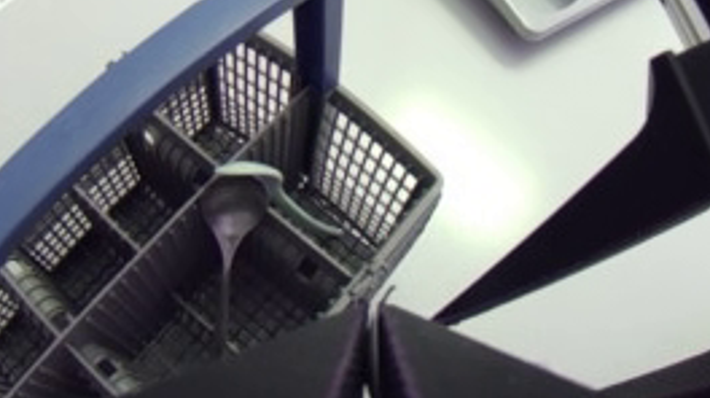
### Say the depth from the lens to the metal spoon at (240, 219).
10.0 inches.

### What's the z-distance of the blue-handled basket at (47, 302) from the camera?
9.6 inches.

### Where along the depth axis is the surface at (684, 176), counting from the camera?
4.2 inches.

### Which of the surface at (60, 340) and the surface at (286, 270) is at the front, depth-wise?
The surface at (60, 340).

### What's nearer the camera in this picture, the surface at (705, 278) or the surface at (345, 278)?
The surface at (345, 278).

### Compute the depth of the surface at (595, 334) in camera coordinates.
14.5 inches.

